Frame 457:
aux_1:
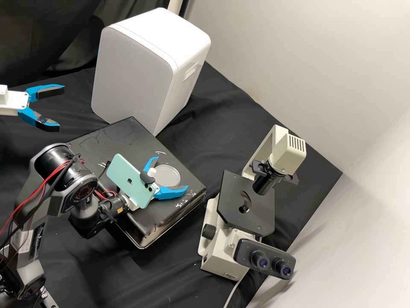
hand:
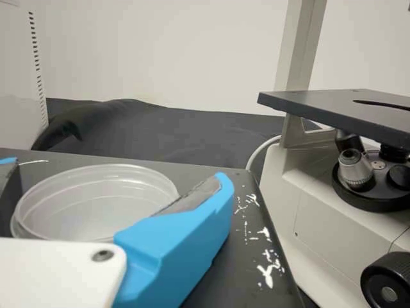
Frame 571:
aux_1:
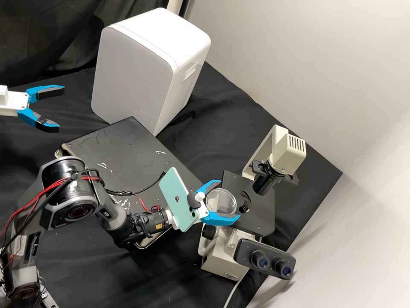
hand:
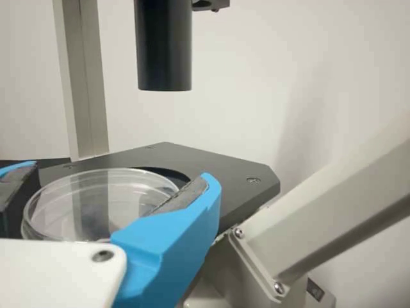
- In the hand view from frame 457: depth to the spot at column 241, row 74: 96 centimeters
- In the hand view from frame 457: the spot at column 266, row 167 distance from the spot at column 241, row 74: 68 centimeters
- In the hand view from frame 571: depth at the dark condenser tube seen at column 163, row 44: 21 centimeters
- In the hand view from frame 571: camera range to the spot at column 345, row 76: 34 centimeters
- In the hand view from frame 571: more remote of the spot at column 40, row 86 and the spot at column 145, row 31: The spot at column 40, row 86
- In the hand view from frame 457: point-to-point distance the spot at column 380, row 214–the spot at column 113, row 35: 98 centimeters
